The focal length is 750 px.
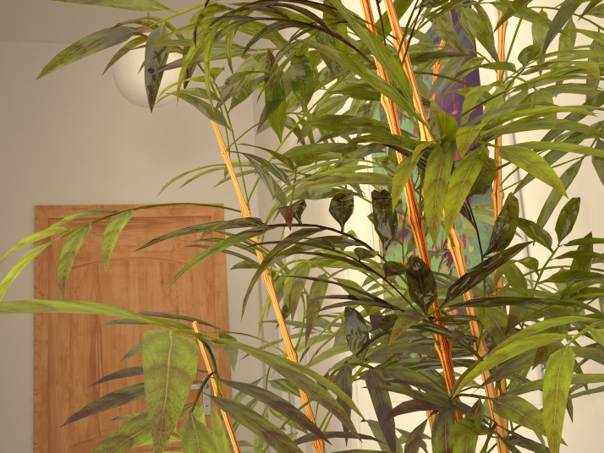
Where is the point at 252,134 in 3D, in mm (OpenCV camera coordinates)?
(-265, -491, 4024)

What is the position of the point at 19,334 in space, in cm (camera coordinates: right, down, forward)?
(-135, 51, 356)

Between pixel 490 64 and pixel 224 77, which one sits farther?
pixel 224 77

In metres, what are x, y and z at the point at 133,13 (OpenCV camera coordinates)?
(-0.82, -1.03, 3.65)

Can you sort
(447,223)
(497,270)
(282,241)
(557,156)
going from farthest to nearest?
(557,156) → (497,270) → (282,241) → (447,223)

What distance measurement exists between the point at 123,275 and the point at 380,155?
215cm

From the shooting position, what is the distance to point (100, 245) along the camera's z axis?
3741 millimetres

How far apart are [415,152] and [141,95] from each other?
7.88 ft

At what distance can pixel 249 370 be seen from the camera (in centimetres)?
375

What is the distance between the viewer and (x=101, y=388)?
360 centimetres

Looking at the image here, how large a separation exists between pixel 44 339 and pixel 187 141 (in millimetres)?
1224

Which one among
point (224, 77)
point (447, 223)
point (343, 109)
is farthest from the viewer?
point (224, 77)

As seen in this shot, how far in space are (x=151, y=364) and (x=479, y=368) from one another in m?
0.21

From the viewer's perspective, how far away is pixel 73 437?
353 cm

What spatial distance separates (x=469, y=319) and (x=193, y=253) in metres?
3.33

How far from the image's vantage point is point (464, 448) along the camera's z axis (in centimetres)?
45

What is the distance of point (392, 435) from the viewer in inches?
20.8

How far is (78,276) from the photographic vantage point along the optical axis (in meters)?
3.69

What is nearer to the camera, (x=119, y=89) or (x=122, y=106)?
(x=119, y=89)

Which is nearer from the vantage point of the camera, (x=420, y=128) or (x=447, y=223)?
(x=447, y=223)

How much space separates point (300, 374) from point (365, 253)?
0.52ft

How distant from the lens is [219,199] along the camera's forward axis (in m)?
3.91

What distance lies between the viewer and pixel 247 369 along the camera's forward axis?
3748 millimetres
